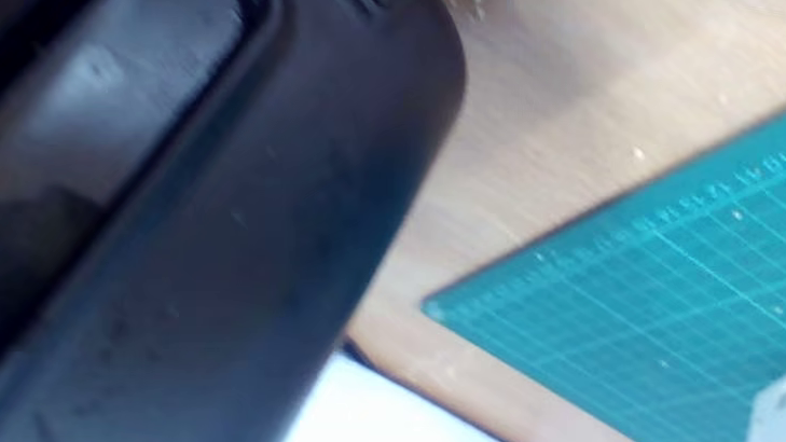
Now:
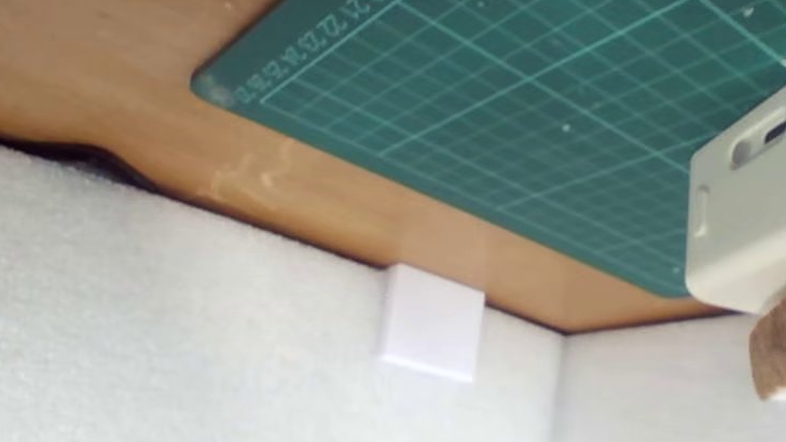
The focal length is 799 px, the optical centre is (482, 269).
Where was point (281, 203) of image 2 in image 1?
[457, 388]
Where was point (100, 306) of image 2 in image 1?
out of view
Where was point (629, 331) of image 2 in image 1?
out of view
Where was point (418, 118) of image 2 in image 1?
[563, 344]
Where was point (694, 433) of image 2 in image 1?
out of view
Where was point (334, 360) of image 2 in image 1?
out of view
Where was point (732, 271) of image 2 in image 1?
out of view
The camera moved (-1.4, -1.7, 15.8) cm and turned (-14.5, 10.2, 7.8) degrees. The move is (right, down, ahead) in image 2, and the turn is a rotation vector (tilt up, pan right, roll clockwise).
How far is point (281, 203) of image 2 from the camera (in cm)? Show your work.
Same point in image 1: (457, 388)
Lens distortion: small
Corrected for the turn = (457, 388) rotated by (14.5, -10.2, -7.8) degrees = (315, 197)
Parallax in x = 315 - 281 = 34 px
Pixels from centre = 315 - 482 = -167 px
Depth = (focal length * move right - pixels from centre * move ahead) / parallax = (799 * (-1.4) - (-167) * 15.8) / 34 = (-1118.6 - (-2638.6)) / 34 = 1520 / 34 = 44.7 cm
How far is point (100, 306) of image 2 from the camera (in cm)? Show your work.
Same point in image 1: out of view, so can't triangulate
Estimated depth ≈ 42.3 cm
